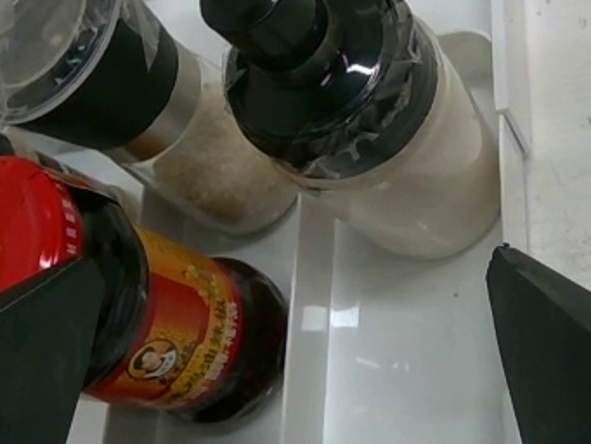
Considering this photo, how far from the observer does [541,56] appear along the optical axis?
0.275m

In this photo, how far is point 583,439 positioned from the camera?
98mm

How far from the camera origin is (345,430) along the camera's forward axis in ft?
0.863

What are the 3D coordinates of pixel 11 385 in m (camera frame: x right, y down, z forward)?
(-0.044, 0.025, 0.109)

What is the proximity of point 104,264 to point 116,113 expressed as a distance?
0.055 metres

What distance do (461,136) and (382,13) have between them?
53 millimetres

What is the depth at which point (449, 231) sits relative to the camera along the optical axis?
240 millimetres

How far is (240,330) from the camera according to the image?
0.245m

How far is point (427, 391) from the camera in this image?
253 millimetres

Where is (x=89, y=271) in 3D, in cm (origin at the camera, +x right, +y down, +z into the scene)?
(-4.3, 1.0, 14.4)

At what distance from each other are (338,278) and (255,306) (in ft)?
0.139

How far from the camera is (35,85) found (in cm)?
19.9

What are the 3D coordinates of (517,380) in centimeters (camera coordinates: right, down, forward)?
(4.2, 3.0, 13.0)

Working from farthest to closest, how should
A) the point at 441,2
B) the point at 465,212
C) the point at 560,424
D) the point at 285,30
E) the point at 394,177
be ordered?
the point at 441,2 → the point at 465,212 → the point at 394,177 → the point at 285,30 → the point at 560,424

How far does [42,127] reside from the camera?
0.684 ft

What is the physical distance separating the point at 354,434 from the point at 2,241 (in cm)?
14.8

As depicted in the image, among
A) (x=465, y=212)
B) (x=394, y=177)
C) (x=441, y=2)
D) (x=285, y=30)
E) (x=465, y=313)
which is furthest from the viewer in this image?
(x=441, y=2)

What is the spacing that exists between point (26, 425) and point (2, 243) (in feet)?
0.255

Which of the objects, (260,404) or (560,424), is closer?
(560,424)

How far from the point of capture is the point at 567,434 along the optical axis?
104 millimetres

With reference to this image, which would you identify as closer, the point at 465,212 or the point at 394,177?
the point at 394,177

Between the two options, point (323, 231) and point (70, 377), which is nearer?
point (70, 377)

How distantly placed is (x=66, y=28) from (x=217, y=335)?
10.9 cm
